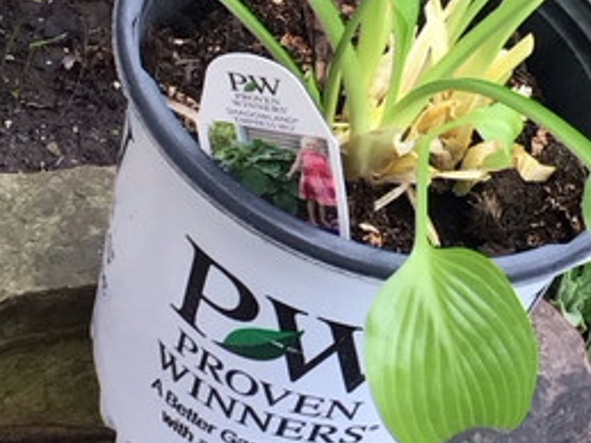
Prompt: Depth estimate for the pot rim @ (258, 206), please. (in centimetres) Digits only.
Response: 87.4

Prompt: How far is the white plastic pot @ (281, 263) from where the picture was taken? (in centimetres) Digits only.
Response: 89.2

